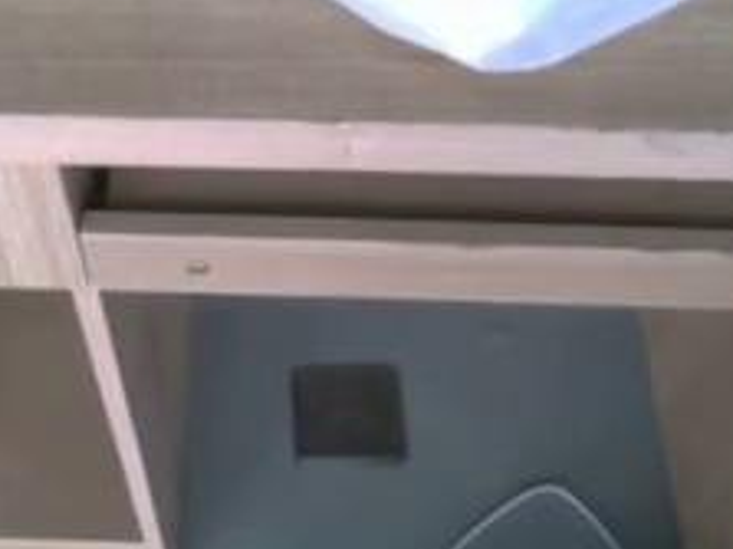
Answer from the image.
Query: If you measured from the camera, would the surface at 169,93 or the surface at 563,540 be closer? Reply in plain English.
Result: It looks like the surface at 169,93 is nearer.
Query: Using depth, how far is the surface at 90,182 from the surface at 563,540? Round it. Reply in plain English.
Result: Around 73 cm.
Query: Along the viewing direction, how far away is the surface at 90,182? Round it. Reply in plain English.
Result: 50 cm, roughly.
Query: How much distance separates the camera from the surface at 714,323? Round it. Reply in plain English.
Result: It's about 103 cm away.
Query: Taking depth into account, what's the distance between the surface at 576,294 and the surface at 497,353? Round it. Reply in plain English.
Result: ~63 cm
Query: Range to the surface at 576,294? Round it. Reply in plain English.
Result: Somewhere near 57 cm.
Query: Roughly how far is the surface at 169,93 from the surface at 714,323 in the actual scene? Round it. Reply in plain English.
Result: About 73 cm apart.
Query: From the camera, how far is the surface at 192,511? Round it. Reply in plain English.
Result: It's roughly 106 cm from the lens.
